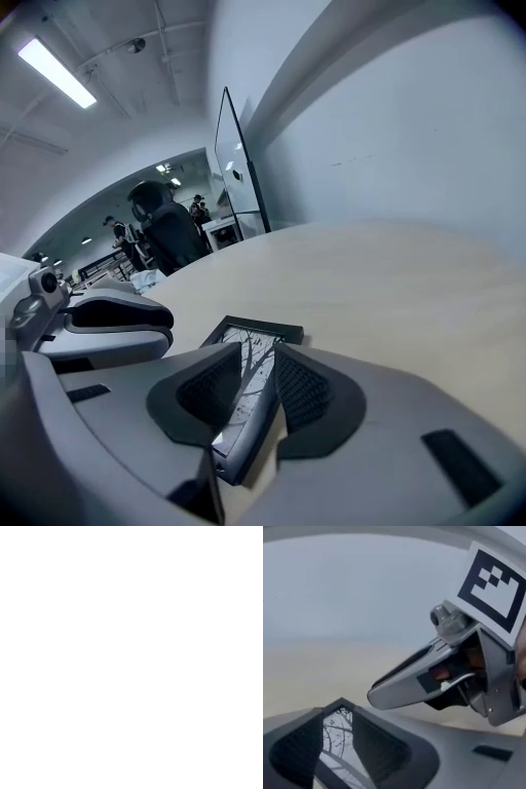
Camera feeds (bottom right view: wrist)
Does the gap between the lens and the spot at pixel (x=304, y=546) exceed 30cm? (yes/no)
Yes.
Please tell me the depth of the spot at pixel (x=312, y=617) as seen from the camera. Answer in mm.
640mm.
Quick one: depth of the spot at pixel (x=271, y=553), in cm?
42.7cm.
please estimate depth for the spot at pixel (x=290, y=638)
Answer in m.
0.639m.
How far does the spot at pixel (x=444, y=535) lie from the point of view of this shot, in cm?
72.0cm.
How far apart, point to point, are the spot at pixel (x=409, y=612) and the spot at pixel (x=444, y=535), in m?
0.532m.
